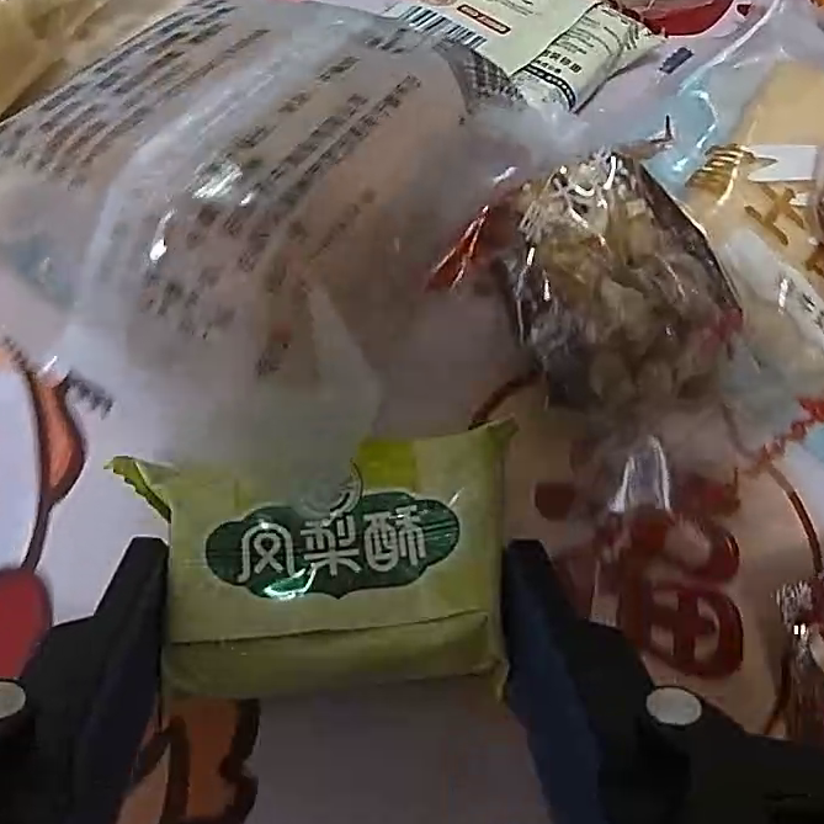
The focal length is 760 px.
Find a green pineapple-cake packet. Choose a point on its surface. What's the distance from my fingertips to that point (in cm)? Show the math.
Where the fingertips would meet: pixel (323, 565), depth: about 13.1 cm
Green pineapple-cake packet: pixel (375, 580), depth: about 10.7 cm
Forward = object depth - fingertip depth = 10.7 - 13.1 = -2.4 cm
Right of the fingertips: about 0.8 cm
Down from the fingertips: about -0.4 cm
Total distance = sqrt(forward^2 + right^2 + down^2) = sqrt((-2.4)^2 + 0.8^2 + (-0.4)^2) = 2.6 cm
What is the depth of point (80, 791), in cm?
6.9
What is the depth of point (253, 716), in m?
0.123
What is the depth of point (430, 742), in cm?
12.1
